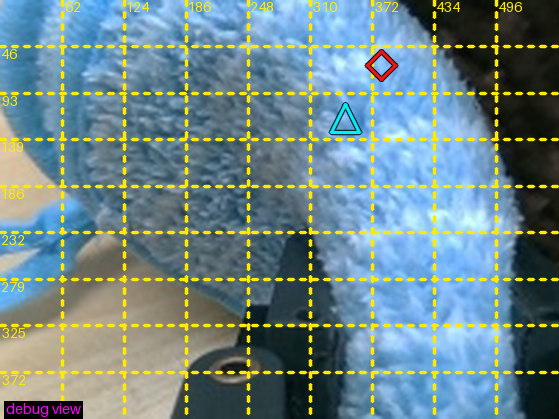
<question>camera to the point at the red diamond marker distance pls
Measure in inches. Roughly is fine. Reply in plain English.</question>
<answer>The camera sees the point at the red diamond marker at a depth of 3in.</answer>
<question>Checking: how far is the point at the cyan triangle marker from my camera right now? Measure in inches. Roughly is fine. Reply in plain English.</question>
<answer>The estimated depth of the point at the cyan triangle marker from the camera is 3in.</answer>
